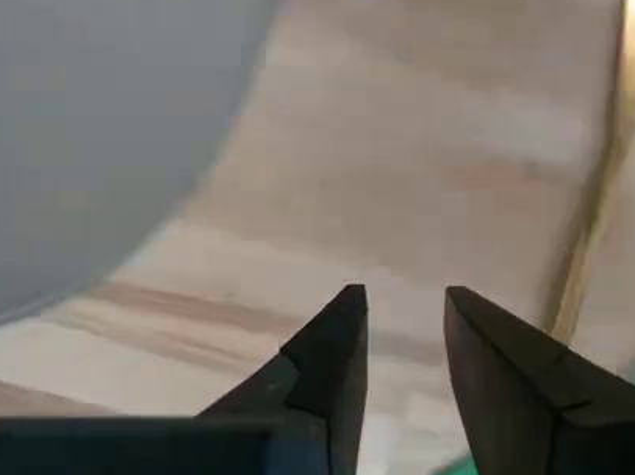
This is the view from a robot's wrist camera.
Prompt: Tell me the up/down offset of the gold utensil handle near 629,111 relative to the end effector's line of sight in the wrist image. Answer in centimeters.
Response: up by 3.6 cm

Prompt: What is the depth gap between the gripper fingertips and the gold utensil handle near 629,111, along the approach direction only (centimeters)?
Response: around 3.8 cm

Prompt: What is the lateral distance, with direction, from the gripper tips to the gold utensil handle near 629,111 (centimeters)?
Response: right by 5.9 cm

